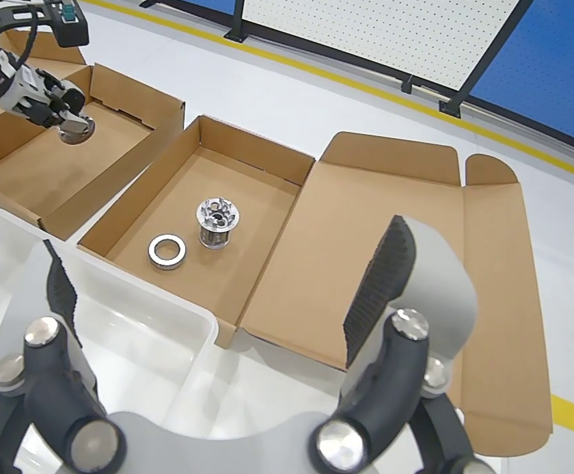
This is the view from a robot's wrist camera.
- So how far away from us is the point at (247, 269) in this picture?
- 451 mm.
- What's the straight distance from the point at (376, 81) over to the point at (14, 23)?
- 1781 mm.
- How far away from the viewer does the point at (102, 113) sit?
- 559 mm.
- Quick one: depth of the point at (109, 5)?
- 1701 mm.
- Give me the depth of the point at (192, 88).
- 1378 mm.
